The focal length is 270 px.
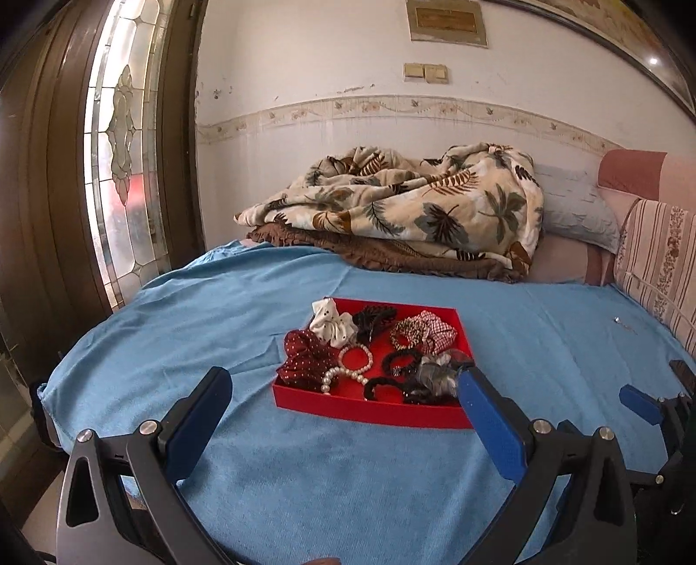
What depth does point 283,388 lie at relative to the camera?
268mm

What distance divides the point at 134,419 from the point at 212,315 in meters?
0.272

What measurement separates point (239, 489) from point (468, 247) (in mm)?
694

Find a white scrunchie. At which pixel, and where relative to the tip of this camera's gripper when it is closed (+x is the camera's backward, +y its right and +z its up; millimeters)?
(332,324), offset (-264, -20, -13)

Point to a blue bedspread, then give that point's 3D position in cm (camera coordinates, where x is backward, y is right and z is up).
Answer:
[218,313], at (-47.8, -24.9, -4.2)

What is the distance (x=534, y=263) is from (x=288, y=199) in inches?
31.33

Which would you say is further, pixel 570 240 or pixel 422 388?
pixel 570 240

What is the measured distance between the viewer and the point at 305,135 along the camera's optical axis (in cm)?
95.5

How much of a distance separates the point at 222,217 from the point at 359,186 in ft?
2.650

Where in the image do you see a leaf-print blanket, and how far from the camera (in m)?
(413, 209), 0.650 m

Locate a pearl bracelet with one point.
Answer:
(348, 367)

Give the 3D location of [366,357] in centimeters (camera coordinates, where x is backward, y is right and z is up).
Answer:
(-37.5, 3.0, -9.4)

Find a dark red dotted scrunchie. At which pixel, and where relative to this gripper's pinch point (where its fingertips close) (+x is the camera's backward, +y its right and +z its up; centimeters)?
[305, 357], offset (-16.5, -4.6, -3.9)

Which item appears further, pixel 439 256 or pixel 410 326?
pixel 439 256

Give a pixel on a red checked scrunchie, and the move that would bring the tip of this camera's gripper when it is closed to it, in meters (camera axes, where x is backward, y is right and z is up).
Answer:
(437,333), offset (-0.258, 0.140, -0.028)

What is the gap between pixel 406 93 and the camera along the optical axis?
80.1cm

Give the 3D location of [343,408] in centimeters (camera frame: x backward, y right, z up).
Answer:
(-26.3, -0.3, -12.3)

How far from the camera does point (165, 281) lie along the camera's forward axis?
60.6 cm

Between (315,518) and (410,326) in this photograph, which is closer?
(315,518)

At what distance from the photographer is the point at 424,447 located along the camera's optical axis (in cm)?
23.3

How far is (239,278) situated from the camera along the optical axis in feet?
2.106

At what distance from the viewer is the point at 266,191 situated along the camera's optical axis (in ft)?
3.588

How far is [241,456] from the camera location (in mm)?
213
